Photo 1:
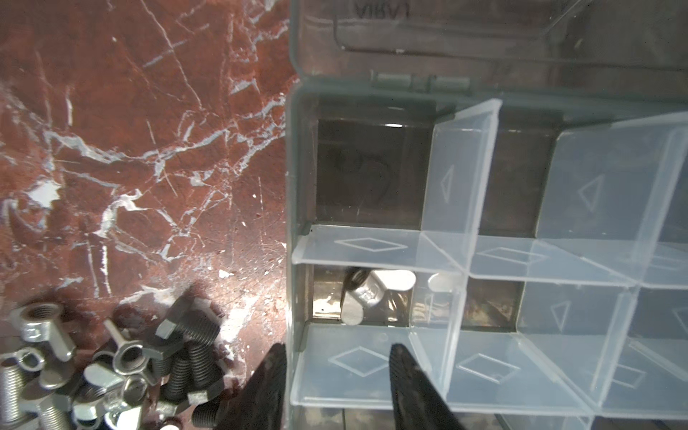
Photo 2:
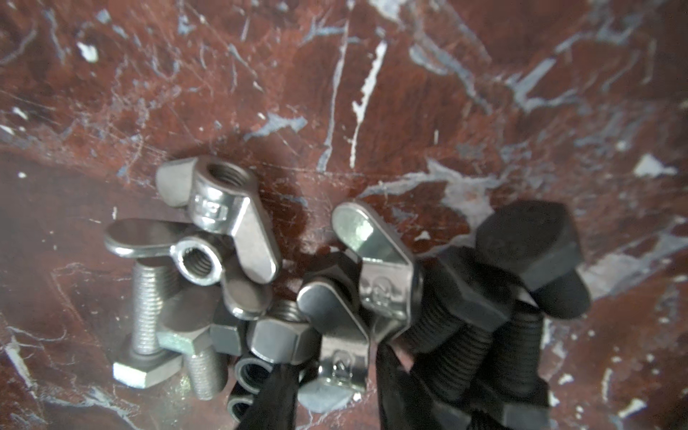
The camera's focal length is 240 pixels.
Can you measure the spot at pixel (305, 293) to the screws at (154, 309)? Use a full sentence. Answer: As the crow flies, the spot at pixel (305, 293) to the screws at (154, 309) is 6.4 cm.
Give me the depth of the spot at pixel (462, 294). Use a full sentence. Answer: In camera coordinates, the spot at pixel (462, 294) has a depth of 6.4 cm.
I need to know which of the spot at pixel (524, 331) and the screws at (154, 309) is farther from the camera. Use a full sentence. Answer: Depth comparison of the spot at pixel (524, 331) and the screws at (154, 309): the farther is the screws at (154, 309).
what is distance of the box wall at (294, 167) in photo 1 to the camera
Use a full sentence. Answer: In camera coordinates, the box wall at (294, 167) in photo 1 has a depth of 10.2 cm.
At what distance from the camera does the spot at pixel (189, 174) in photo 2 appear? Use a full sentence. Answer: The photo places the spot at pixel (189, 174) in photo 2 at a depth of 7.7 cm.
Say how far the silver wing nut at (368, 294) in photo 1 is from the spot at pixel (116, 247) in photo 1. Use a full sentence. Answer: Between the silver wing nut at (368, 294) in photo 1 and the spot at pixel (116, 247) in photo 1, the distance is 16.6 cm.
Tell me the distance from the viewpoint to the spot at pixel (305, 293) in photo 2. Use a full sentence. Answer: The distance between the lens and the spot at pixel (305, 293) in photo 2 is 7.9 cm.
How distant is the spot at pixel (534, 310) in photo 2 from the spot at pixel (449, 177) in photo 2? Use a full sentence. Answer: The vector from the spot at pixel (449, 177) in photo 2 to the spot at pixel (534, 310) in photo 2 has a length of 4.7 cm.
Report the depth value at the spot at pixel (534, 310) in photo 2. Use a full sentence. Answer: Relative to the camera, the spot at pixel (534, 310) in photo 2 sits at a depth of 7.5 cm.
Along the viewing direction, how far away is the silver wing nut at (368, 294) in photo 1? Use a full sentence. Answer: The silver wing nut at (368, 294) in photo 1 sits 14.4 cm from the camera.
